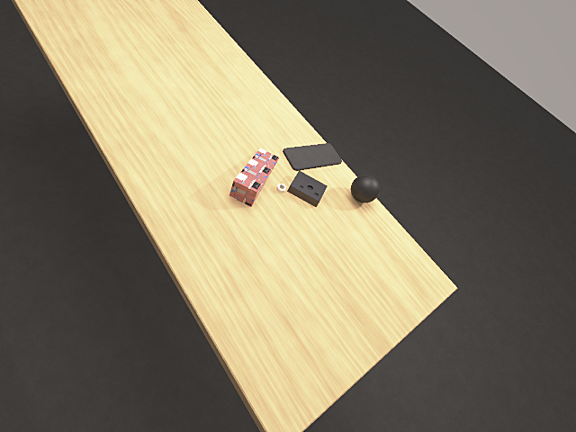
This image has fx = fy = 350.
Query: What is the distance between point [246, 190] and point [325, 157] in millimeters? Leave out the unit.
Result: 276
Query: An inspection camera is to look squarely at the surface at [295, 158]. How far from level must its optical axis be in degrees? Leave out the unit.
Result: 89
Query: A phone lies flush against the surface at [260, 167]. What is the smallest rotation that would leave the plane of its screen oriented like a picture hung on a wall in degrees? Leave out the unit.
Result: 74
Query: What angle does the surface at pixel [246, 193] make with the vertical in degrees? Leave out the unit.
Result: 1
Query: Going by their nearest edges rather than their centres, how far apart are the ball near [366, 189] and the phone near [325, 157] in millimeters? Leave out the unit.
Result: 77
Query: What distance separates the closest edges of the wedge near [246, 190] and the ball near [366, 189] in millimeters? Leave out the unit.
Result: 183
